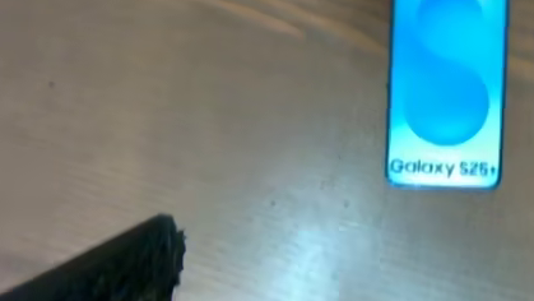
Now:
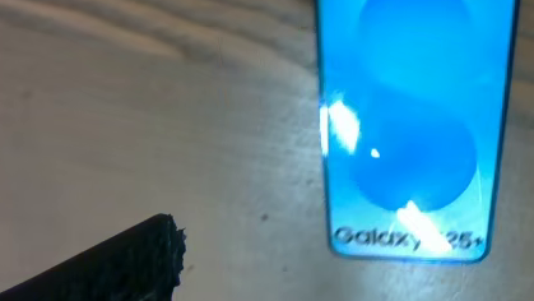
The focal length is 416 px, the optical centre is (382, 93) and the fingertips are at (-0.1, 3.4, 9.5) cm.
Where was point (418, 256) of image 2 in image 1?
[450, 183]
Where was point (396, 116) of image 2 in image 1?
[438, 75]
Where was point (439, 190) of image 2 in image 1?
[463, 128]
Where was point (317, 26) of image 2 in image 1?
[392, 16]
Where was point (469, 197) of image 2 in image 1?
[484, 134]
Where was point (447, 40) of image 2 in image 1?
[468, 24]
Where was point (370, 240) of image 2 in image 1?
[416, 169]
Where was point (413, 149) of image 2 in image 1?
[447, 99]
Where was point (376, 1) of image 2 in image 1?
[428, 0]
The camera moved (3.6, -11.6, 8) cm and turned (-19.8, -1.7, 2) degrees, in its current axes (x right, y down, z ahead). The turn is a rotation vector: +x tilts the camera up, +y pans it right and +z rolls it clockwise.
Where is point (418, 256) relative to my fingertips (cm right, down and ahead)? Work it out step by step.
In image 1: (450, 183)
Lens distortion: small
With the camera's turn undone = (450, 183) rotated by (19.8, 1.7, -2) degrees = (462, 35)
Disparity in y = 35 − 256 = -221 px
Pixels from centre = 35 − 93 = -58 px
Depth = (focal length × move down − pixels from centre × move ahead) / disparity = (416 × (-11.6) − (-58) × 8) / (-221) = (-4825.6 − (-464)) / (-221) = -4361.6 / (-221) = 19.7 cm
Right of the camera = (x − centre x) × depth / focal length = (418 − 382) × 19.7 / 416 = 1.7 cm
Down from the camera = (y − centre y) × depth / focal length = (256 − 93) × 19.7 / 416 = 7.7 cm
Offset = (right, down, depth) − fingertips = (1.7, 7.7, 19.7) − (-0.1, 3.4, 9.5) = (1.8, 4.3, 10.2) cm
If I closed now, would that point be between the fingertips? no
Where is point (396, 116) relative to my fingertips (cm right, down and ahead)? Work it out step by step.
In image 1: (438, 75)
Lens distortion: small
With the camera's turn undone = (438, 75) rotated by (19.8, 1.7, -2) degrees = (452, -80)
Disparity in y = -80 − 116 = -196 px
Pixels from centre = -80 − 93 = -173 px
Depth = (focal length × move down − pixels from centre × move ahead) / disparity = (416 × (-11.6) − (-173) × 8) / (-196) = (-4825.6 − (-1384)) / (-196) = -3441.6 / (-196) = 17.6 cm
Right of the camera = (x − centre x) × depth / focal length = (396 − 382) × 17.6 / 416 = 0.6 cm
Down from the camera = (y − centre y) × depth / focal length = (116 − 93) × 17.6 / 416 = 1.0 cm
Offset = (right, down, depth) − fingertips = (0.6, 1.0, 17.6) − (-0.1, 3.4, 9.5) = (0.7, -2.4, 8.1) cm
If I closed now, would that point be between the fingertips? no
